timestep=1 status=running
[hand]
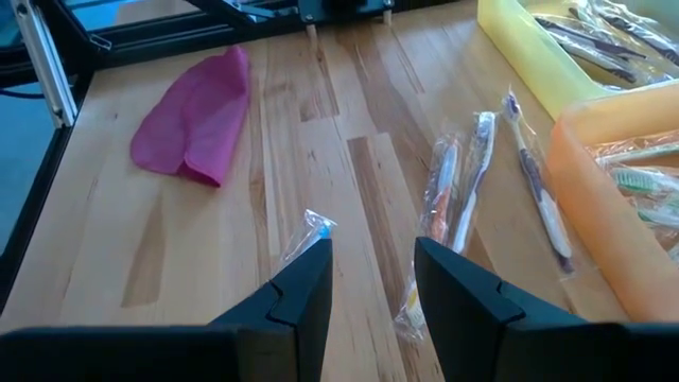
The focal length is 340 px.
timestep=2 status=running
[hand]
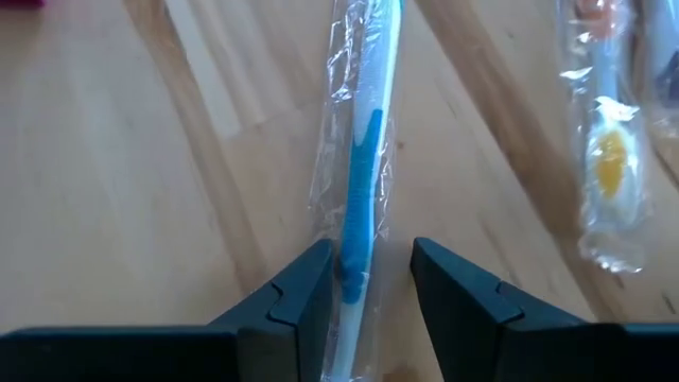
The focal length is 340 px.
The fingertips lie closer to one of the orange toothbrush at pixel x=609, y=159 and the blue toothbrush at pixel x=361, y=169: the blue toothbrush.
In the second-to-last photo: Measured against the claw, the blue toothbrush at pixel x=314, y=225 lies left.
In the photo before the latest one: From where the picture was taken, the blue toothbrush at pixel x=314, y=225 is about 30 centimetres away.
